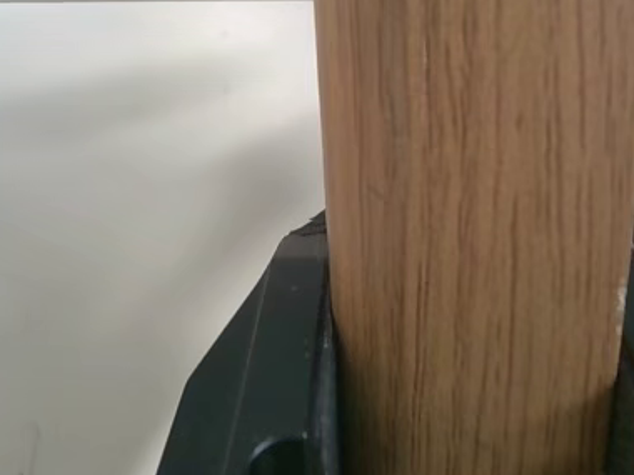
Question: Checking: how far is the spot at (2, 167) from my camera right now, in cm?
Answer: The depth is 22.5 centimetres.

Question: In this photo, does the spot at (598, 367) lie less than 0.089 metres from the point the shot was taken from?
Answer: yes

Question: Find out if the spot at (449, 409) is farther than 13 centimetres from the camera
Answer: no

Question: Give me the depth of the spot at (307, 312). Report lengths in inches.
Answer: It's 2.8 inches away.

